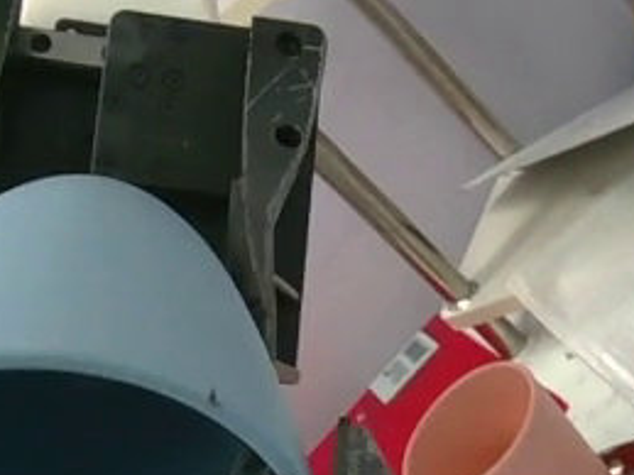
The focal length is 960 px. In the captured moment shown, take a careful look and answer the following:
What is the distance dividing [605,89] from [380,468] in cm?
88.3

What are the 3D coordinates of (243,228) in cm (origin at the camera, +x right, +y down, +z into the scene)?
(-1.6, -0.2, 21.6)

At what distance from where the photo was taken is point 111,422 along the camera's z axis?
185 mm

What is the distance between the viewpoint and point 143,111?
27.0cm

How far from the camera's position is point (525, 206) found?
2.541 ft

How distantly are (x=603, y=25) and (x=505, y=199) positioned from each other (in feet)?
0.82

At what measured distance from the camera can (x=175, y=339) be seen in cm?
11.7

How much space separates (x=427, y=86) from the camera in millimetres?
880

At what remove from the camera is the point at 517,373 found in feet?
1.61

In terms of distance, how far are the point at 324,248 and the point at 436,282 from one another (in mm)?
158

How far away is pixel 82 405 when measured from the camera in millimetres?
185

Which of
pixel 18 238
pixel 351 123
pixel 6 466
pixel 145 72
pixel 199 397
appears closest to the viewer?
pixel 199 397

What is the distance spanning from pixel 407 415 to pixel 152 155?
573 millimetres

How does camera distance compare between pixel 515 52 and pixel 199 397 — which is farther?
pixel 515 52

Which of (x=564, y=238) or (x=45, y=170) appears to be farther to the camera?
(x=564, y=238)

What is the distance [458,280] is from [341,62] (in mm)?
236

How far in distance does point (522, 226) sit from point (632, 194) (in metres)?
0.11

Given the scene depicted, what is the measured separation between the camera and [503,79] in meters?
0.90

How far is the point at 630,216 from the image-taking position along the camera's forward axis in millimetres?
646

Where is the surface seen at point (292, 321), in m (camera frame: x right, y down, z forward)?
(-0.007, 0.023, 0.258)

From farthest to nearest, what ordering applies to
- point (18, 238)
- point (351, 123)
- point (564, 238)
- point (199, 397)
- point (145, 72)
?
point (351, 123) → point (564, 238) → point (145, 72) → point (18, 238) → point (199, 397)

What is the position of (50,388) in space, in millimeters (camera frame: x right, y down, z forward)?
(-52, 29, 184)
